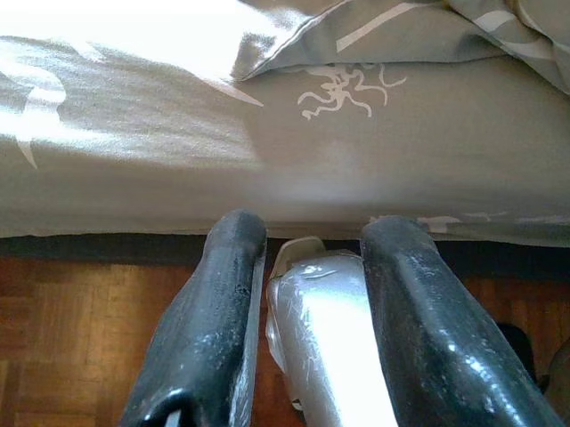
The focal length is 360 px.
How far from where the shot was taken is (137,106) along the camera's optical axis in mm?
182

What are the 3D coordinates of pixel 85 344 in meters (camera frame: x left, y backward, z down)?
(0.344, -0.600, 0.224)

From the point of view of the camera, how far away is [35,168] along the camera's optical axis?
0.664ft

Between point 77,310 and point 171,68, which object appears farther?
point 77,310

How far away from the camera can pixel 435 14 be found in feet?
0.495

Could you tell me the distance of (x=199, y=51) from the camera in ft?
0.572

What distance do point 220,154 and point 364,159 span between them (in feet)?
0.248

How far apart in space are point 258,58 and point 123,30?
0.239 ft

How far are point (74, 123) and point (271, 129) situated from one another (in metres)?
0.103

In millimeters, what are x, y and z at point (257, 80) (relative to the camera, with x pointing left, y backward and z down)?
(16, -179, -65)

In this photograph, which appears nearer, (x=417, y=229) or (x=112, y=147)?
(x=417, y=229)

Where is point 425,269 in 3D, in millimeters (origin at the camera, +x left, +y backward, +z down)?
(-26, -68, 11)

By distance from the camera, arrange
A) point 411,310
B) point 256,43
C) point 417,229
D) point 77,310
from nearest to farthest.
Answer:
1. point 411,310
2. point 417,229
3. point 256,43
4. point 77,310

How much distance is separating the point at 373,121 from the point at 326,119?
2.3 cm

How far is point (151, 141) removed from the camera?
18.9 centimetres

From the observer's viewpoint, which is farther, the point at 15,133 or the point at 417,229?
the point at 15,133

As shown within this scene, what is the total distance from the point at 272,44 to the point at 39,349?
2.220 feet

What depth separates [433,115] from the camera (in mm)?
175

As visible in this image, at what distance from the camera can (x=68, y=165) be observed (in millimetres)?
198

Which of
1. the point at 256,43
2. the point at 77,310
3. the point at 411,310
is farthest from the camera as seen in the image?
the point at 77,310

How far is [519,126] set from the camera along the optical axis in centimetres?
17.4

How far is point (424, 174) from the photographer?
0.633 feet

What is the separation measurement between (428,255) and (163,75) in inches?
6.21
